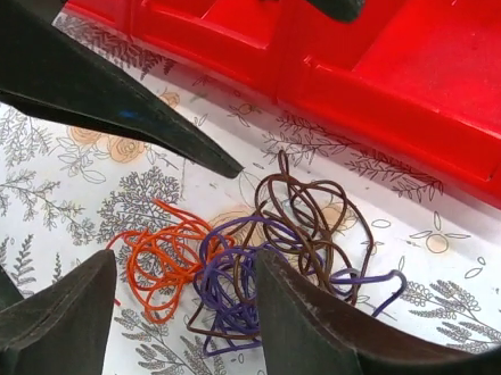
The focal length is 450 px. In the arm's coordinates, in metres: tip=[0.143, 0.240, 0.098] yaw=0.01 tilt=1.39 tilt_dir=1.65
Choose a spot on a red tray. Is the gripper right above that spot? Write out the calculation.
Red tray: pixel (436, 78)
Where the gripper would land: (246, 318)
Offset right in the picture ≈ 0.111 m
Offset up in the picture ≈ 0.117 m
Picture right, in the arm's axes = (cos(yaw), sin(yaw)) = (cos(0.01), sin(0.01)) = (1.000, 0.010)
Picture up, in the arm's axes = (-sin(yaw), cos(yaw)) = (-0.010, 1.000)
Move = offset right × picture right + offset up × picture up = 0.111 × (1.000, 0.010) + 0.117 × (-0.010, 1.000) = (0.110, 0.118) m
New position = tip + move = (0.143, 0.240) + (0.110, 0.118) = (0.253, 0.358) m
Distance to move = √(0.110² + 0.118²) = 0.161 m
Lined up (within 0.02 m)? 0.161 ≥ 0.02, so no
